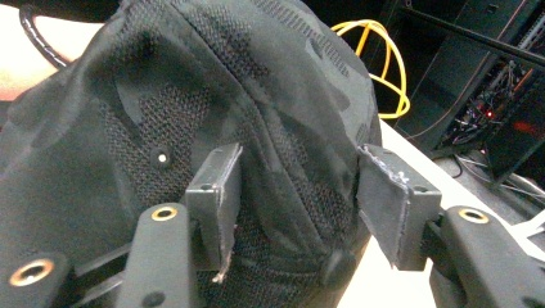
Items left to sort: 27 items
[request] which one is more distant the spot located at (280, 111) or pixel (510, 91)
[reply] pixel (510, 91)
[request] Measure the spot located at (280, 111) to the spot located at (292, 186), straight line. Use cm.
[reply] 3.1
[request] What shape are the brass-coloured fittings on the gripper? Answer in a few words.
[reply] Round, like small rings
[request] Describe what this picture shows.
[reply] A two-fingered gripper is positioned at a dark fabric item with mesh panels on a pale surface, with a yellow cable and electronic equipment behind it.
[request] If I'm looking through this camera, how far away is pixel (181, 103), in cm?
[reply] 9.3
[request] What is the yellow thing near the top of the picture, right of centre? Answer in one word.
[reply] Cable
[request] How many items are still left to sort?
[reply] There are 27 items left to sort.
